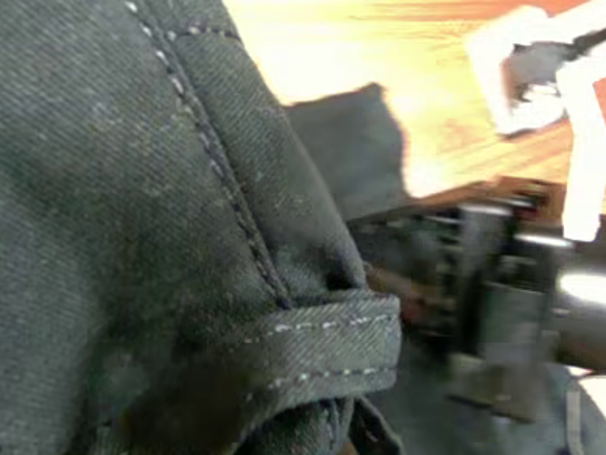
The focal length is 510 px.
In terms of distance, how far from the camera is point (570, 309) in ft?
0.548

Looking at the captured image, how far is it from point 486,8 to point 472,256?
0.978 ft

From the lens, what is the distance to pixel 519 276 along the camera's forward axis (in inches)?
6.39

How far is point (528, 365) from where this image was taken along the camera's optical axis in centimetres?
15.9

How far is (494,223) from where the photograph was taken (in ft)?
0.580

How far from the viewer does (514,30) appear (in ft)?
0.546

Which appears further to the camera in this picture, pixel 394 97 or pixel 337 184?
pixel 394 97

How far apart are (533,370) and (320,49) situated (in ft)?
0.685

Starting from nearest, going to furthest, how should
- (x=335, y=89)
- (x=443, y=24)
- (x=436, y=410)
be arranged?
1. (x=436, y=410)
2. (x=335, y=89)
3. (x=443, y=24)

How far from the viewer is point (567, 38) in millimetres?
157

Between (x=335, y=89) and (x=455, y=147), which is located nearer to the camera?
(x=335, y=89)

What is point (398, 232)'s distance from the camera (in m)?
0.204

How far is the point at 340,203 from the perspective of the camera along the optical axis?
257 mm

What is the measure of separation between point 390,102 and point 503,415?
0.196m

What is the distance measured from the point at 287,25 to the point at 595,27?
0.174 meters

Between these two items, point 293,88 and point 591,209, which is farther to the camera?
point 293,88

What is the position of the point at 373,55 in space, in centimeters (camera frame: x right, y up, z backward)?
(4.3, 10.7, -31.4)

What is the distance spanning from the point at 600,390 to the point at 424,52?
23.9 centimetres

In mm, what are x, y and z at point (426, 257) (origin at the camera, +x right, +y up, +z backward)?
(48, -12, -201)

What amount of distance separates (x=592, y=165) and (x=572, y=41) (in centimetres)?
4.2

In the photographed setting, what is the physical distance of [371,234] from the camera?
8.35 inches

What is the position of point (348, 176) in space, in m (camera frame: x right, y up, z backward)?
(0.024, 0.027, -0.269)

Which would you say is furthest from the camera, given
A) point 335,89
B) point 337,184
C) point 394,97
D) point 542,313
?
point 394,97
